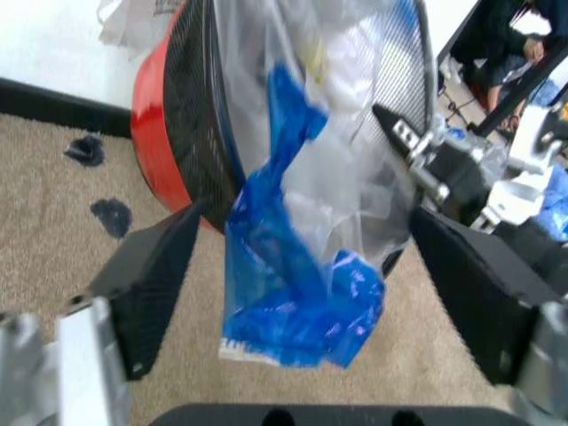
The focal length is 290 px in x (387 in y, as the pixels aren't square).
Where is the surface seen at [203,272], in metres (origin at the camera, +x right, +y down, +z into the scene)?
(-0.136, 0.075, 0.503)

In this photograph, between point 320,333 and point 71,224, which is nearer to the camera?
point 320,333

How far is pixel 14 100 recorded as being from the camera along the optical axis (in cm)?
43.8

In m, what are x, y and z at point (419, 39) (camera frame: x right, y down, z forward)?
(0.132, -0.126, 0.275)

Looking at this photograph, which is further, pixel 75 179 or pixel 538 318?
pixel 75 179

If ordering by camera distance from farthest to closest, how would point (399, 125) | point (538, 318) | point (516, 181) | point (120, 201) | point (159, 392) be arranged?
1. point (120, 201)
2. point (159, 392)
3. point (399, 125)
4. point (516, 181)
5. point (538, 318)

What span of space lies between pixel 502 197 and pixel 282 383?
37.3cm

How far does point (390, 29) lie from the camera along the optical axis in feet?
0.940

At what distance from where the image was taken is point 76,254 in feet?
1.367

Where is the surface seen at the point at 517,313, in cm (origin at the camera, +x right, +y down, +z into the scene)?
(5.8, 1.8, 7.0)

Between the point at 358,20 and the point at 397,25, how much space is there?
39 mm

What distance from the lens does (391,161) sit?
28.3 cm

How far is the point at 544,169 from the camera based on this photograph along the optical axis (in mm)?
214

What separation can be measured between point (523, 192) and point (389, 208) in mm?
95

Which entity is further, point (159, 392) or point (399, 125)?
point (159, 392)

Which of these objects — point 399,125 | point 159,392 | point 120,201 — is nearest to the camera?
point 399,125

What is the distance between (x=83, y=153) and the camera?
48.5cm

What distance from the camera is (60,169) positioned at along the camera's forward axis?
455 millimetres

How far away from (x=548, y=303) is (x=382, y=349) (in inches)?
23.54

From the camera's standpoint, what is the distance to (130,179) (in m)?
0.508

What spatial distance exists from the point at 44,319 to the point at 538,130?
1.770ft

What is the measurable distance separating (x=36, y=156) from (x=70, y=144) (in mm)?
48

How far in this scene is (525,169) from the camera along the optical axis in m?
0.223
